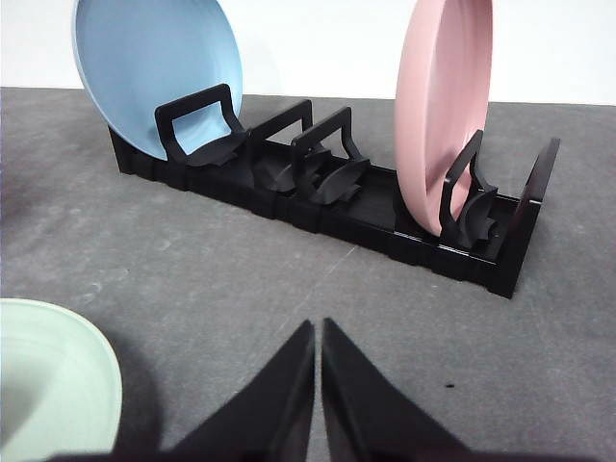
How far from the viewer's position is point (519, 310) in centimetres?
29.8

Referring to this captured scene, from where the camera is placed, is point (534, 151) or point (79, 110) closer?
point (534, 151)

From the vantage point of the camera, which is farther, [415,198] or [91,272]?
[91,272]

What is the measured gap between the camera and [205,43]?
1.616 feet

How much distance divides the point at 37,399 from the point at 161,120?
265 millimetres

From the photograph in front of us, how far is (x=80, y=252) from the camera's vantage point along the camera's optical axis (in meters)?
0.35

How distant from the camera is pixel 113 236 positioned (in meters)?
0.37

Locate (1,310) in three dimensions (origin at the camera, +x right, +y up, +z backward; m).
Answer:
(-0.190, -0.049, -0.263)

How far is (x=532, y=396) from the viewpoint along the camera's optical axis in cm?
24.2

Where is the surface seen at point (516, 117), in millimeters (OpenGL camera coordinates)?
(284, 159, -621)

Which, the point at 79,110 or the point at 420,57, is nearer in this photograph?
the point at 420,57

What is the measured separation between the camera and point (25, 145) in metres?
0.53

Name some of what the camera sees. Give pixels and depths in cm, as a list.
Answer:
- pink plate (443, 107): 36.4 cm
- black dish rack (385, 206): 40.5 cm
- blue plate (155, 67): 44.7 cm

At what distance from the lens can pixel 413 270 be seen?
334 mm

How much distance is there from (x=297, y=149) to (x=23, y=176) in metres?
0.31

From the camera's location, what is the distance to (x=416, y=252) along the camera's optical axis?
333mm

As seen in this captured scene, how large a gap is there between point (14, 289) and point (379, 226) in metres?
0.27

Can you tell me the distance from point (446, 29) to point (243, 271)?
236 millimetres
